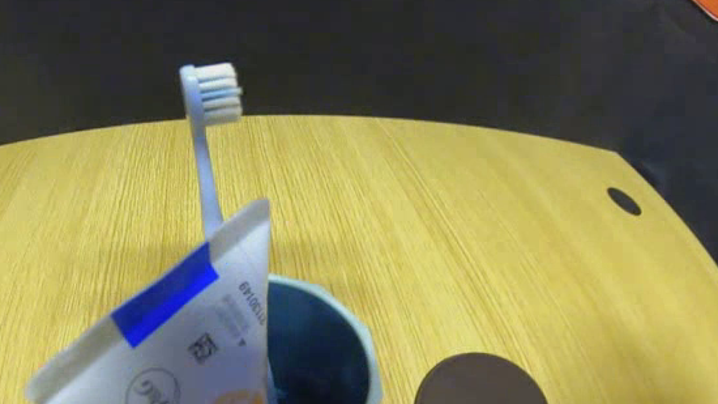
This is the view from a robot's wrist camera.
The camera sees pixel column 172, row 58 at a depth of 13.8 in.
Going straight from pixel column 456, row 277 to pixel column 605, row 377 covers 6.5 in.
The real-world distance between pixel column 280, row 156 and pixel column 214, row 1 is approximately 7.5 in.
Pixel column 280, row 156 appears at a camera distance of 16.6 in.
Comparing how far pixel column 605, row 377 and pixel column 127, row 90 are from the camera, the nearer is pixel column 605, row 377.
The real-world distance between pixel column 67, row 71 and pixel column 172, row 58 is approximately 4.1 in.
